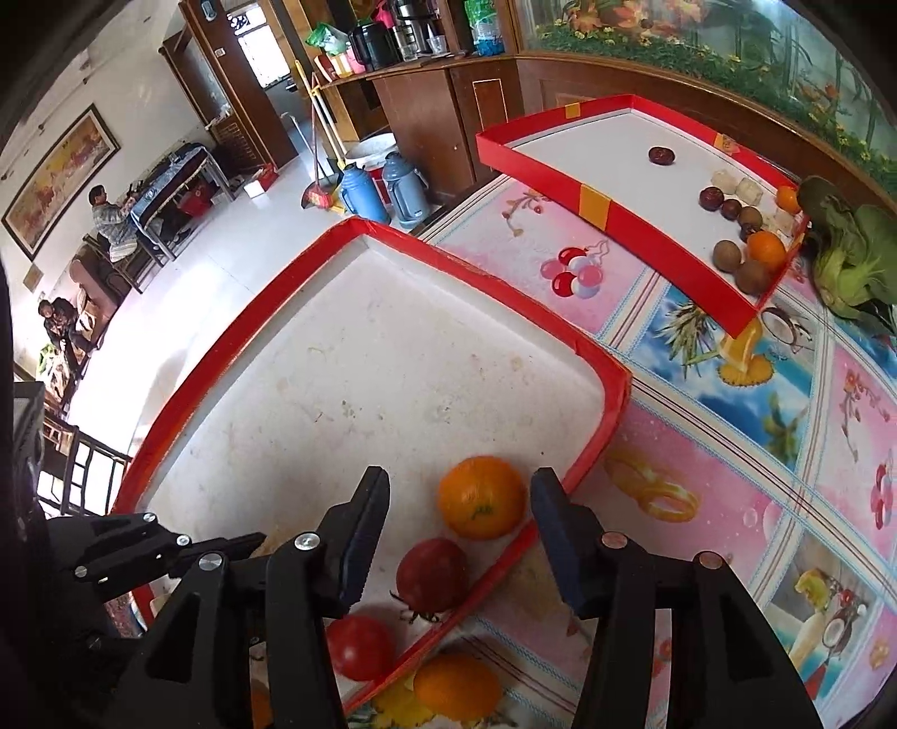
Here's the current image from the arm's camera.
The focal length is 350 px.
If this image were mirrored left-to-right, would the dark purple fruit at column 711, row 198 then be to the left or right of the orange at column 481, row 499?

left

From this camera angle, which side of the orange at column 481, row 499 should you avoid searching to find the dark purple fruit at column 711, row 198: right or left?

left

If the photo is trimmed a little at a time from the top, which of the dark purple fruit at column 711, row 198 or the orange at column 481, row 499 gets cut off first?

the dark purple fruit

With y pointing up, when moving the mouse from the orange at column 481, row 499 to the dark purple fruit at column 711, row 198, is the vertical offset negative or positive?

positive

